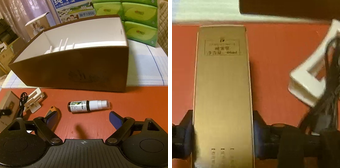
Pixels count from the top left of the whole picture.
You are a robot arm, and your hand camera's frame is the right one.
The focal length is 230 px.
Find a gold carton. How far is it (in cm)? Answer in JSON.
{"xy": [223, 98], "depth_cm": 12.6}
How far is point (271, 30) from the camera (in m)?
0.237
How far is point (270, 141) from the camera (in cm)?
10.3
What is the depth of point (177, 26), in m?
0.246
